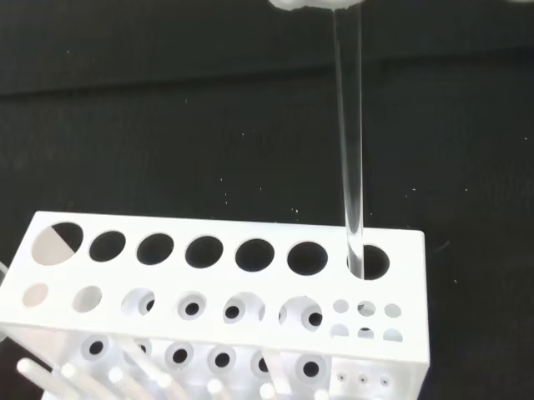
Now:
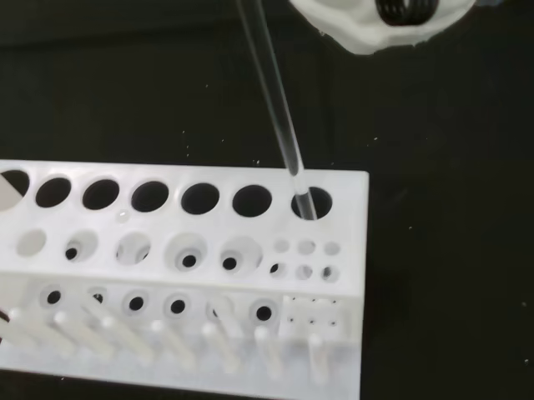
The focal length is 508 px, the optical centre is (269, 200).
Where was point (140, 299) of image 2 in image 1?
[184, 351]
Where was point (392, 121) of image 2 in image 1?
[432, 171]
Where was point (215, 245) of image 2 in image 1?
[272, 303]
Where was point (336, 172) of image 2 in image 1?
[392, 230]
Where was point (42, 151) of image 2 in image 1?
[84, 197]
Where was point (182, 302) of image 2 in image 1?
[226, 355]
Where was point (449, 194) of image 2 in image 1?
[495, 247]
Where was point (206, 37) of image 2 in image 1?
[243, 86]
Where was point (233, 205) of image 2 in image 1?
[288, 262]
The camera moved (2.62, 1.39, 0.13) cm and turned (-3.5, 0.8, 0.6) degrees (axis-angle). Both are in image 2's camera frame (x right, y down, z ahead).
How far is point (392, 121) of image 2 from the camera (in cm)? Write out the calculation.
In image 1: (432, 171)
Lens distortion: small
Corrected for the turn = (432, 171) rotated by (3.5, -0.8, -0.6) degrees = (425, 138)
Parallax in x = 425 − 392 = 33 px
Pixels from centre = 425 − 269 = 156 px
Depth = (focal length × move right − pixels from centre × move ahead) / parallax = (508 × 2.62 − 156 × 0.13) / 33 = (1330.96 − 20.28) / 33 = 1310.68 / 33 = 39.7 cm
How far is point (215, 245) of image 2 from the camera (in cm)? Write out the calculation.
In image 1: (272, 303)
Lens distortion: small
Corrected for the turn = (272, 303) rotated by (3.5, -0.8, -0.6) degrees = (266, 271)
Parallax in x = 266 − 215 = 51 px
Pixels from centre = 266 − 269 = -3 px
Depth = (focal length × move right − pixels from centre × move ahead) / parallax = (508 × 2.62 − (-3) × 0.13) / 51 = (1330.96 − (-0.39)) / 51 = 1331.35 / 51 = 26.1 cm
